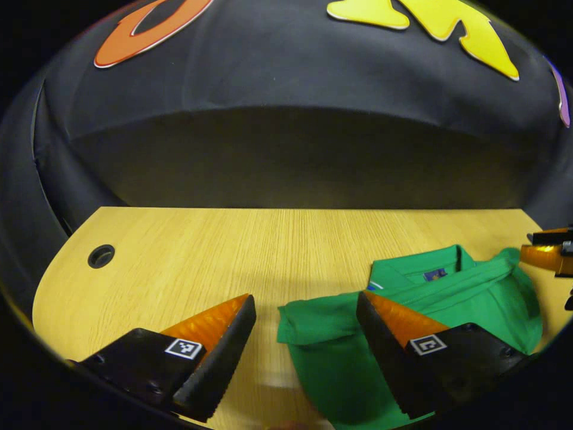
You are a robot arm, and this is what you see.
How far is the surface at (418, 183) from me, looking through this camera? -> 21 cm.
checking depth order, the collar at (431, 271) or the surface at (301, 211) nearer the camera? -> The collar at (431, 271).
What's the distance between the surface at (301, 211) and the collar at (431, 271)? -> 19 cm.
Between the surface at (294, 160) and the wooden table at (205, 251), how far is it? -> 16 cm.
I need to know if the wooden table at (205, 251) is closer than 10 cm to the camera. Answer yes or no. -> No.
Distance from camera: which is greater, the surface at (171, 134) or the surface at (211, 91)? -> The surface at (171, 134).
